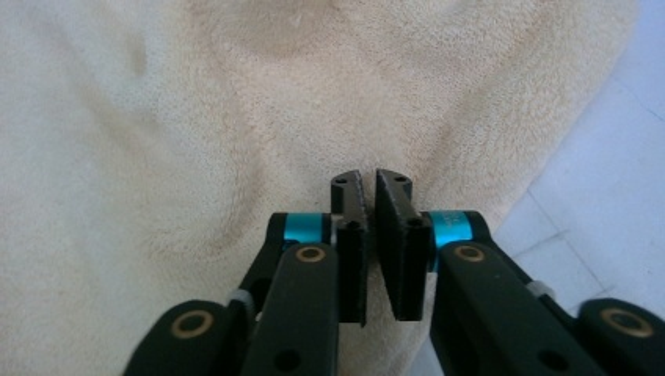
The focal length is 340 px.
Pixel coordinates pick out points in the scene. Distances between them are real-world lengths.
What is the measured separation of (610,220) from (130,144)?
17.1 centimetres

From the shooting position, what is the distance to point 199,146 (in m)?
0.130

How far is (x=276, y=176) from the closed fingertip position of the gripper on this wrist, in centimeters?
3.1

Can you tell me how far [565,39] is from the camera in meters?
0.135

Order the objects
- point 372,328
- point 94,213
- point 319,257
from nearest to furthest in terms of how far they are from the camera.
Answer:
point 319,257
point 372,328
point 94,213

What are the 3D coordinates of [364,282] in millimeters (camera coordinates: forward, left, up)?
(80, -8, -22)

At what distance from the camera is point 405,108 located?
0.412 ft

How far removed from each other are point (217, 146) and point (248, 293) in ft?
0.236

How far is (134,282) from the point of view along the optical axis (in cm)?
10.7

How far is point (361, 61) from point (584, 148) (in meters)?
0.086

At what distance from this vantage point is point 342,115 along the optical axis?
12.6 centimetres

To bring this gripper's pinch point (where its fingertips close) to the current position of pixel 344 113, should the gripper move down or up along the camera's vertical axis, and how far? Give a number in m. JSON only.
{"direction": "up", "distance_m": 0.034}

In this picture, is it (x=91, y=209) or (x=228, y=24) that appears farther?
(x=228, y=24)

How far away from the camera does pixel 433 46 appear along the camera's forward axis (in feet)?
0.460

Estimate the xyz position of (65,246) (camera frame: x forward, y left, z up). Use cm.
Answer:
(11.6, 9.1, -2.0)

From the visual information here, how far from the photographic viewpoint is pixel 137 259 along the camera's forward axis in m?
0.111

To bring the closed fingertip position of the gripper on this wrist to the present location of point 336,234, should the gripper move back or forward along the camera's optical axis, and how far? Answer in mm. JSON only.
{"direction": "back", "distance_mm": 35}

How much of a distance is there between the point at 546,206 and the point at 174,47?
156 mm

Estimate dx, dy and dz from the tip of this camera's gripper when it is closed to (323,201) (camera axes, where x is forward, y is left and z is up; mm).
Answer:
(4, 12, 2)

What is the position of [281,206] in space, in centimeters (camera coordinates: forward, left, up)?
(11.7, 1.7, -0.6)

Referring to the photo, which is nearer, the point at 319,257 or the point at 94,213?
the point at 319,257

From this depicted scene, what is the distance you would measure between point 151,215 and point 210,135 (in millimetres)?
36

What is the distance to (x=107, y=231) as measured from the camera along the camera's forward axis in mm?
117

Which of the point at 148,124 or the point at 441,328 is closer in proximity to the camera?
the point at 441,328

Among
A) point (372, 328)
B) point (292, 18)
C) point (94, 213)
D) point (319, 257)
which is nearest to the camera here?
point (319, 257)

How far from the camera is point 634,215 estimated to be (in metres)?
0.107

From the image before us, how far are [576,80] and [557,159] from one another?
3.5cm
